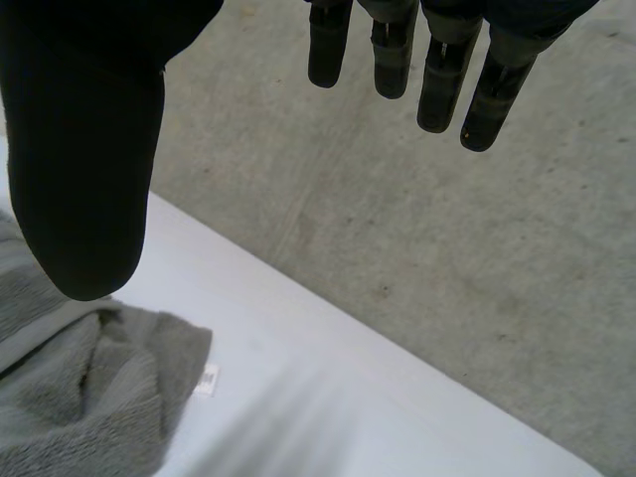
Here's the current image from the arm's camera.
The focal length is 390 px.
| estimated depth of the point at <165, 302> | 50.9 centimeters |
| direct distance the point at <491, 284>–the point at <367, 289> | 20.5 centimeters |
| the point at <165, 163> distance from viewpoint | 82.2 centimeters |
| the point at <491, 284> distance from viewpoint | 62.9 centimeters |
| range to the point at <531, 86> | 58.0 centimeters |
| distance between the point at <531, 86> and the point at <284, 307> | 50.6 centimeters |
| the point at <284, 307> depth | 63.6 centimeters |
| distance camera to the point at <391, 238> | 67.7 centimeters |
